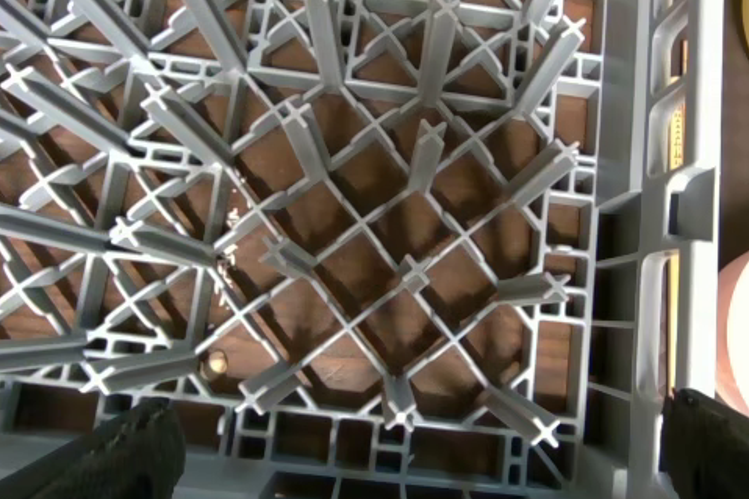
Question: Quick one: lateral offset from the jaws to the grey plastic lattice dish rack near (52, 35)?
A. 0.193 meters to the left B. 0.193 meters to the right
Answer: A

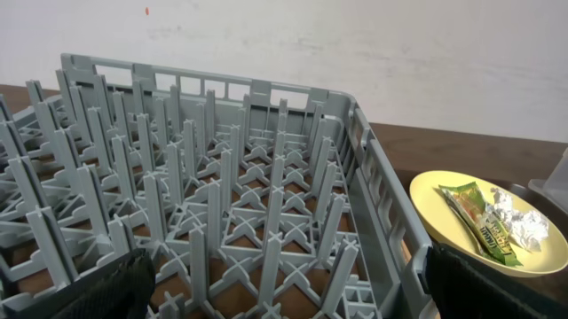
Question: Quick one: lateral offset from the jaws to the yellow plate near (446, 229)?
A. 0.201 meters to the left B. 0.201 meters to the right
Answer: B

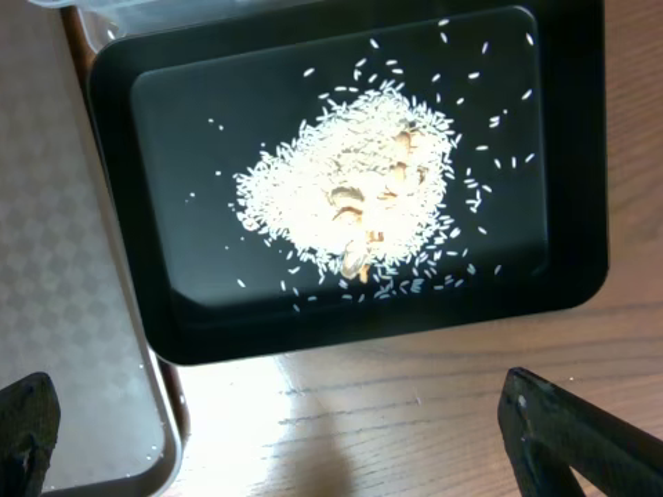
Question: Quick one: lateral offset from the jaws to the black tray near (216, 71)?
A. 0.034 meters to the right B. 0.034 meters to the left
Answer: B

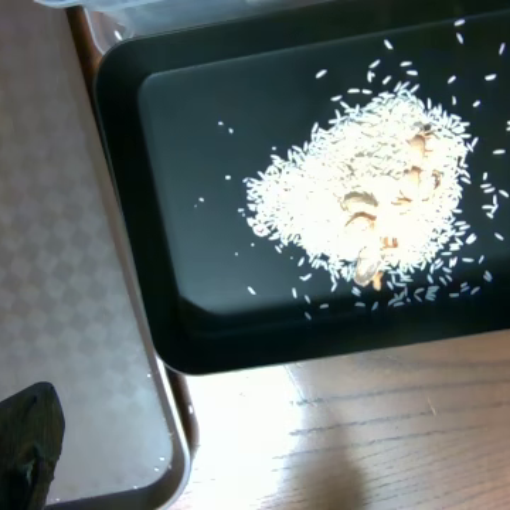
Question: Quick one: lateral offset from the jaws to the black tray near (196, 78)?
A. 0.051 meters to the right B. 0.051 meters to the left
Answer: B

